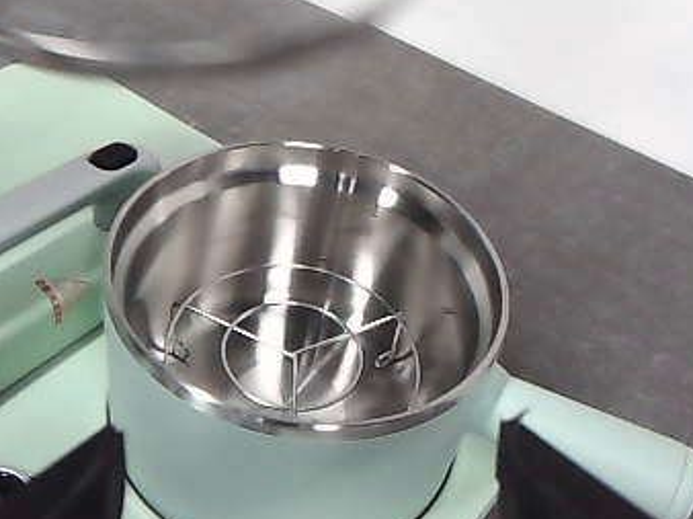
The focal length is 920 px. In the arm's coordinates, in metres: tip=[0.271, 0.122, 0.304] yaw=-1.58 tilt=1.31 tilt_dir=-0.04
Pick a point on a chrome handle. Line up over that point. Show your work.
Chrome handle: pixel (3, 224)
Going straight down, the gripper lands: below the picture
Gap right in the picture ≈ -0.109 m
Gap up in the picture ≈ 0.218 m
Picture right, in the arm's axes = (cos(yaw), sin(yaw)) = (cos(-1.58), sin(-1.58)) = (-0.009, -1.000)
Picture up, in the arm's axes = (-sin(yaw), cos(yaw)) = (1.000, -0.009)
Move = gap right * picture right + gap up * picture up = -0.109 * (-0.009, -1.000) + 0.218 * (1.000, -0.009) = (0.219, 0.107) m
New position = tip + move = (0.271, 0.122) + (0.219, 0.107) = (0.490, 0.229) m
Length of the move = sqrt(0.219^2 + 0.107^2) = 0.244 m
Lined up before moving (within 0.02 m)? 0.244 >= 0.02, so no
